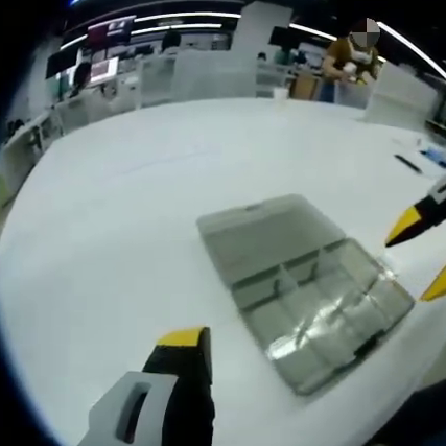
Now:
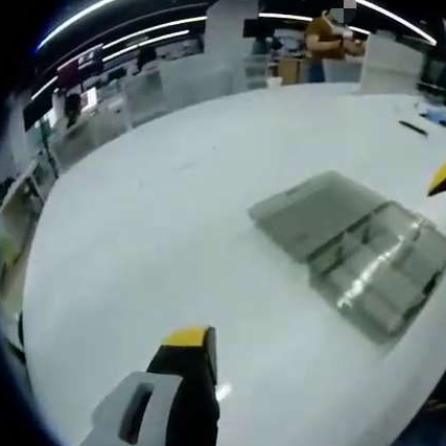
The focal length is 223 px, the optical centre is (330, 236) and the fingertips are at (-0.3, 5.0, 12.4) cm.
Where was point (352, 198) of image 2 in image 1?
[312, 228]
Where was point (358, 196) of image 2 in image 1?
[318, 227]
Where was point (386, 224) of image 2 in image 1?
[340, 263]
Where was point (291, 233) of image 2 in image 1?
[234, 254]
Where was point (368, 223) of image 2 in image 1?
[316, 258]
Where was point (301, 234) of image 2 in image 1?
[243, 257]
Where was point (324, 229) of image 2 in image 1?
[267, 256]
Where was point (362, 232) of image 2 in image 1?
[311, 267]
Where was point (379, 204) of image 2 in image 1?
[336, 240]
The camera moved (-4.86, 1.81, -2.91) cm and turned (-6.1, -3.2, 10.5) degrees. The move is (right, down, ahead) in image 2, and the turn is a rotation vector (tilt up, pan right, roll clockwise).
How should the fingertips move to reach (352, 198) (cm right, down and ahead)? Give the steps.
Match in image 1: (312, 228)
Lens distortion: small
With the camera's turn undone = (312, 228) rotated by (6.1, 3.2, -10.5) degrees = (321, 207)
Shift in x = 321 - 352 = -31 px
Pixels from centre = 321 - 330 = -9 px
Depth = (focal length * move right - pixels from centre * move ahead) / shift = (223 * (-4.86) - (-9) * (-2.91)) / (-31) = (-1083.78 - 26.19) / (-31) = -1109.97 / (-31) = 35.8 cm
Right of the camera = (x - centre x) * depth / focal length = (352 - 330) * 35.8 / 223 = 3.5 cm
Down from the camera = (y - centre y) * depth / focal length = (198 - 236) * 35.8 / 223 = -6.1 cm
From the fingertips = (right, down, depth) - fingertips = (3.5, -6.1, 35.8) - (-0.3, 5.0, 12.4) = (3.8, -11.1, 23.4) cm
If I closed now, would that point be between the fingertips? no
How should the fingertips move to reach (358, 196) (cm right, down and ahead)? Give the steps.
Match in image 1: (318, 227)
Lens distortion: small
With the camera's turn undone = (318, 227) rotated by (6.1, 3.2, -10.5) degrees = (327, 204)
Shift in x = 327 - 358 = -31 px
Pixels from centre = 327 - 330 = -3 px
Depth = (focal length * move right - pixels from centre * move ahead) / shift = (223 * (-4.86) - (-3) * (-2.91)) / (-31) = (-1083.78 - 8.73) / (-31) = -1092.51 / (-31) = 35.2 cm
Right of the camera = (x - centre x) * depth / focal length = (358 - 330) * 35.2 / 223 = 4.4 cm
Down from the camera = (y - centre y) * depth / focal length = (196 - 236) * 35.2 / 223 = -6.3 cm
From the fingertips = (right, down, depth) - fingertips = (4.4, -6.3, 35.2) - (-0.3, 5.0, 12.4) = (4.7, -11.3, 22.8) cm
If I closed now, would that point be between the fingertips? no
